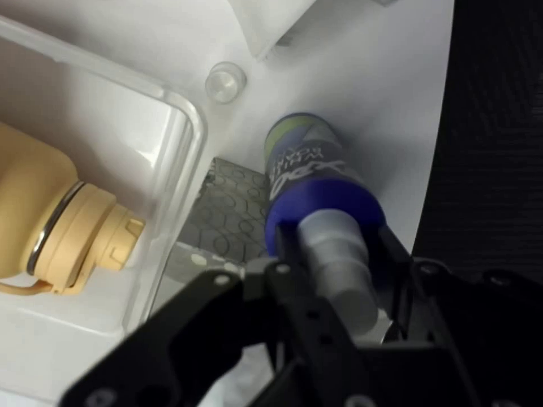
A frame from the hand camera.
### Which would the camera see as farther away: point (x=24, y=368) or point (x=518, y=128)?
Point (x=518, y=128)

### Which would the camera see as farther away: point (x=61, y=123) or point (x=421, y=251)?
Point (x=421, y=251)

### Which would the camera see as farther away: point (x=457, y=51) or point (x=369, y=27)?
Point (x=457, y=51)

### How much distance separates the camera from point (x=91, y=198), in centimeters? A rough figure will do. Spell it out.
Twenty-five centimetres

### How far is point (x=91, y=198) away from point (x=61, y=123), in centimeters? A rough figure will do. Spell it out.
Eight centimetres

